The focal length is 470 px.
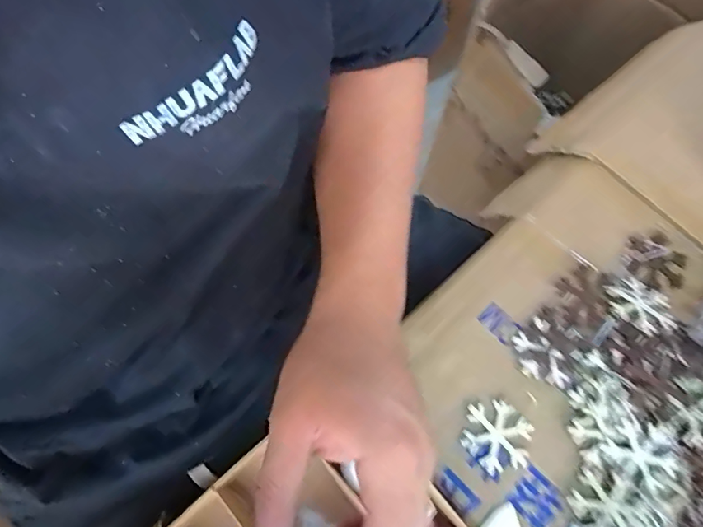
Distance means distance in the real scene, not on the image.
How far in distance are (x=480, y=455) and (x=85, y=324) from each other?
0.295m

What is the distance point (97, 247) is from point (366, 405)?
15.2cm

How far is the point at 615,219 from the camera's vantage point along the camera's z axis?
43.7cm

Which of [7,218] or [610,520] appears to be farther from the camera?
[610,520]

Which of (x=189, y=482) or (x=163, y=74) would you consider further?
(x=189, y=482)

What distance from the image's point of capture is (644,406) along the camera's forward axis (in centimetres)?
36.7

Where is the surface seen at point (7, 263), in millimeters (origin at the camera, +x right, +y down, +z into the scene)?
(-155, 0, 210)

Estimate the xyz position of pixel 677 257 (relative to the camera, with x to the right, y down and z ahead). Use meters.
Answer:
(0.292, -0.006, 0.416)

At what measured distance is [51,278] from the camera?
0.745ft

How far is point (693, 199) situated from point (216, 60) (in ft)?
1.456

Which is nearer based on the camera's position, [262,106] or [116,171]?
[116,171]

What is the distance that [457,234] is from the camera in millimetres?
480

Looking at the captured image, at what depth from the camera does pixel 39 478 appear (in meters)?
0.353

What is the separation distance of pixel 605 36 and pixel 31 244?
120.0 centimetres

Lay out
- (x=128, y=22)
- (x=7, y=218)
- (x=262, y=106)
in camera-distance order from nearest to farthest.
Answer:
1. (x=128, y=22)
2. (x=7, y=218)
3. (x=262, y=106)

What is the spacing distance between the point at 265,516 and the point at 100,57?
0.645ft

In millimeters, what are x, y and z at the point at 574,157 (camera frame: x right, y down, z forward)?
(224, -107, 468)

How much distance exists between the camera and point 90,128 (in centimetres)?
18.6

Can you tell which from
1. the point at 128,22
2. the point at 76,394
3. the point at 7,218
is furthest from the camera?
the point at 76,394

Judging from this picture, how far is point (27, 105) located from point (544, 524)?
40.9 cm

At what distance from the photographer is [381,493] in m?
0.195

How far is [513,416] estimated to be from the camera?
0.373 m

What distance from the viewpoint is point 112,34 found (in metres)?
0.165
